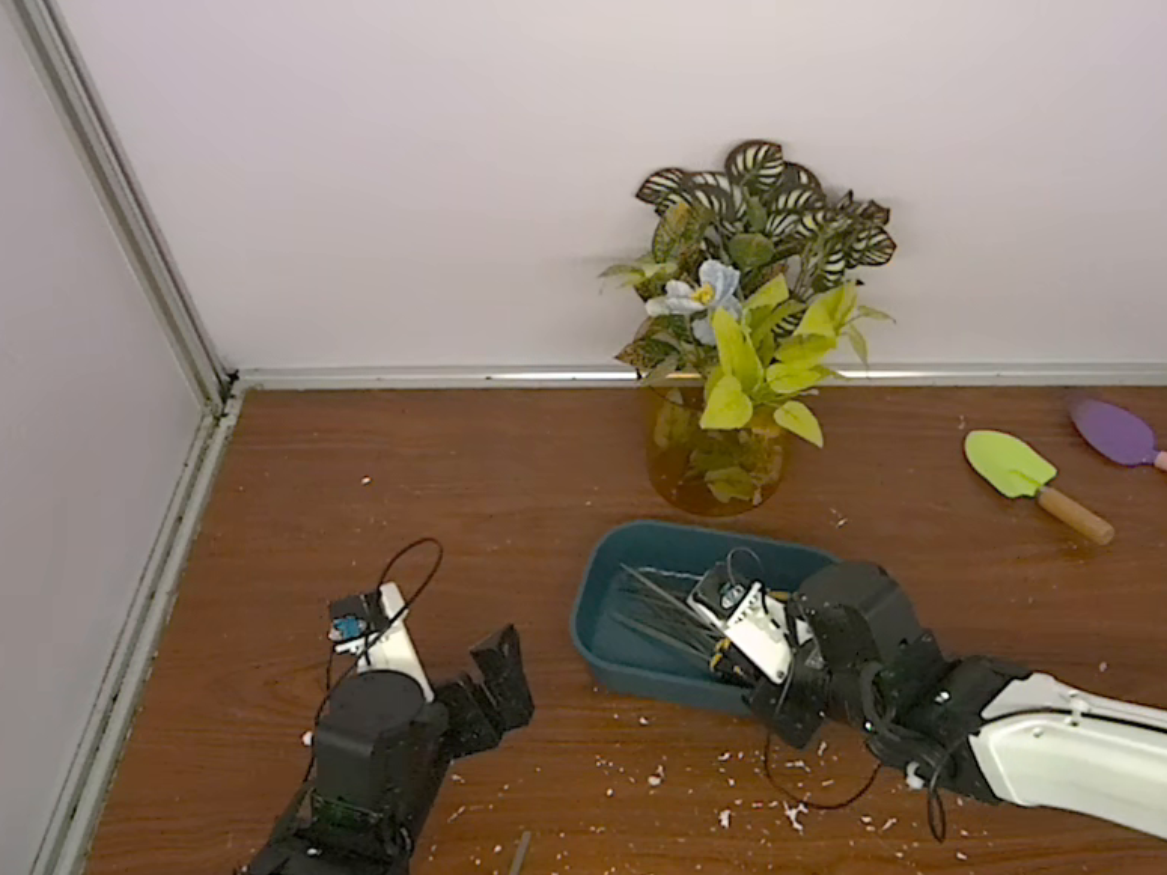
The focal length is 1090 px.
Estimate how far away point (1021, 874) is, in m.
0.881
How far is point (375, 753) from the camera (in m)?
0.649
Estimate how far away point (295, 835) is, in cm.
68.3
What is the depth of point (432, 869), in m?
0.895
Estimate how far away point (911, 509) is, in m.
1.130
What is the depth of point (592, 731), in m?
0.969
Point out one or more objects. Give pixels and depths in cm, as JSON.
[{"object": "artificial plant bouquet", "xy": [750, 292], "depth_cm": 98.7}, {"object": "green trowel wooden handle", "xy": [1011, 464], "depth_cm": 116.1}, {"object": "amber glass vase", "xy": [714, 475], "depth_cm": 112.2}]
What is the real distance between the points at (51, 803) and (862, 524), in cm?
80.2
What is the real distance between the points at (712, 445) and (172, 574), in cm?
56.6
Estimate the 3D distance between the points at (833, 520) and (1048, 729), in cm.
52.7
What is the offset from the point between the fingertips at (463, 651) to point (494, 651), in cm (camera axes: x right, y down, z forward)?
4.0, -1.4, -8.8
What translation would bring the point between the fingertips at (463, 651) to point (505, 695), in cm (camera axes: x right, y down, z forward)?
4.7, 1.8, -8.7
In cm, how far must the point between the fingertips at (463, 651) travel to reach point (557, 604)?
11.7
